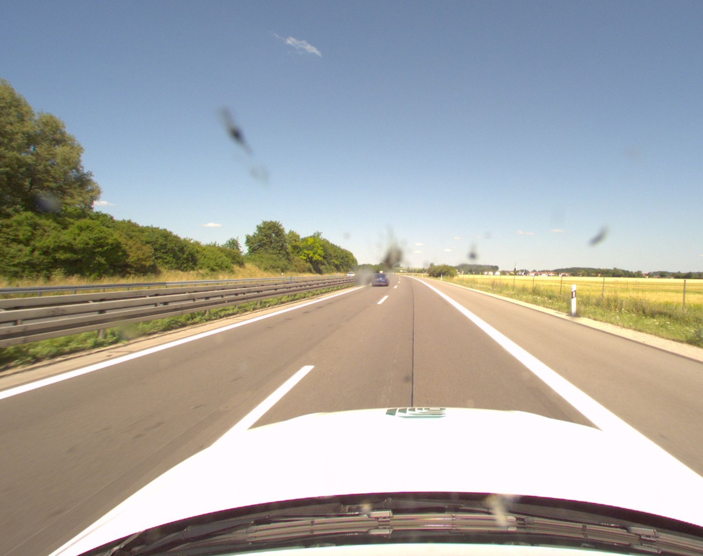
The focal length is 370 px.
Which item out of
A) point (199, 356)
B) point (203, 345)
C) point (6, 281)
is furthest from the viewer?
point (6, 281)

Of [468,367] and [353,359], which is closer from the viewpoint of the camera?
[468,367]

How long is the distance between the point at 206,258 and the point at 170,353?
46.3m

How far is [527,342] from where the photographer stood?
714 cm

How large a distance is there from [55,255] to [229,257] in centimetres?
3197

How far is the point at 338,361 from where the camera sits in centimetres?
647

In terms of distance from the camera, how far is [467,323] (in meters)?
10.3

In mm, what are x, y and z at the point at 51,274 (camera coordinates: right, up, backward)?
(-20552, 316, -29651)

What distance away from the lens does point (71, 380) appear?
6.21 m

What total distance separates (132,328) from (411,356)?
7021 mm

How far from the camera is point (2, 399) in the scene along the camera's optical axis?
5.48 metres

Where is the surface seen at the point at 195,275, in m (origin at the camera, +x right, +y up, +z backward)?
(-17.78, 0.35, -46.98)

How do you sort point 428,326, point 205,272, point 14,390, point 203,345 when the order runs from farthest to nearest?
point 205,272
point 428,326
point 203,345
point 14,390

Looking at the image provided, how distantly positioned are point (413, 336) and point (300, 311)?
7.56 m

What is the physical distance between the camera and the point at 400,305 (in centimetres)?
1670

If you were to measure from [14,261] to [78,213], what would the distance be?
11.8m

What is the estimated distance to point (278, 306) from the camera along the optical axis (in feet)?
58.9

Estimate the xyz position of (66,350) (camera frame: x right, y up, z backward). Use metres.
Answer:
(-5.28, -1.35, -8.02)

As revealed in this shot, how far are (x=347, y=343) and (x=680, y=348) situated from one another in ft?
21.6

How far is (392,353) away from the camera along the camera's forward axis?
6865 millimetres

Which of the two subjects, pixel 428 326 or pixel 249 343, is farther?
pixel 428 326

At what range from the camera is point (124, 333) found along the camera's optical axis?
31.1ft

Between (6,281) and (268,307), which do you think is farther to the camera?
(6,281)
